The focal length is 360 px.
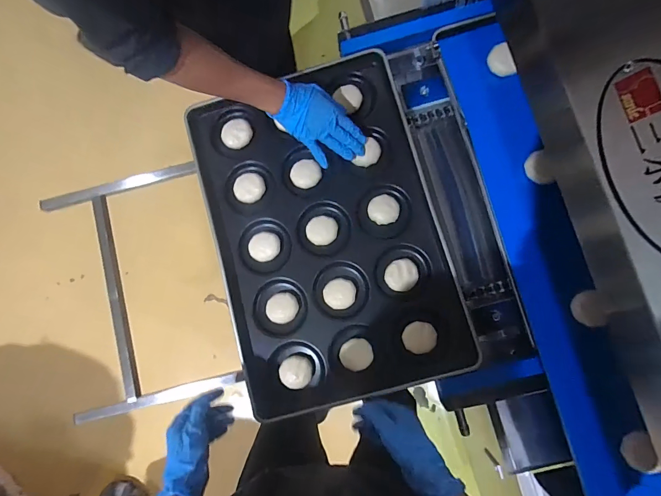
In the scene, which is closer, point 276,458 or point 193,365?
point 276,458

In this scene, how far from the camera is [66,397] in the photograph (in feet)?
5.283

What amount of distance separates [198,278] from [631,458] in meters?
1.256

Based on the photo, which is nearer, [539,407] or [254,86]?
[254,86]

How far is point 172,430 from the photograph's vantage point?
50.7 centimetres

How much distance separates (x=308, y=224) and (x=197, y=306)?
866 mm

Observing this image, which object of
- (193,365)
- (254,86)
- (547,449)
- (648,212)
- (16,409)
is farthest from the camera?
(16,409)

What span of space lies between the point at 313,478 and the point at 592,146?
1.673 ft

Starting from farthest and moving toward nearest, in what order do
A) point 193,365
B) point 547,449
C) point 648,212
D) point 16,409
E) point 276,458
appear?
point 16,409 > point 193,365 > point 276,458 > point 547,449 > point 648,212

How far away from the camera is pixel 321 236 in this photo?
658 millimetres

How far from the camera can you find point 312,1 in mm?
1578

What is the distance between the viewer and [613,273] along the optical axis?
1.258ft

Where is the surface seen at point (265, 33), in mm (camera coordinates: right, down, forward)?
(-122, -405, 675)

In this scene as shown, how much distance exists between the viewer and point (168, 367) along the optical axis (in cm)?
127.1

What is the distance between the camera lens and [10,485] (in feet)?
4.482

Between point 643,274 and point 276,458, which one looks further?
point 276,458

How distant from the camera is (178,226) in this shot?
128.2cm

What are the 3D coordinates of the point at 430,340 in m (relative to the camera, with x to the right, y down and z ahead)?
(0.173, 0.160, 0.621)

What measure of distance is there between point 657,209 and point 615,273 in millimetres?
80

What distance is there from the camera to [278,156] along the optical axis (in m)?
0.681

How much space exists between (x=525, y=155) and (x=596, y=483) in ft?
1.658

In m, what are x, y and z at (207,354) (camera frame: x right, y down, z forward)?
(-0.456, 0.393, 1.320)

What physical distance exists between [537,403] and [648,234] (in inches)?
14.80
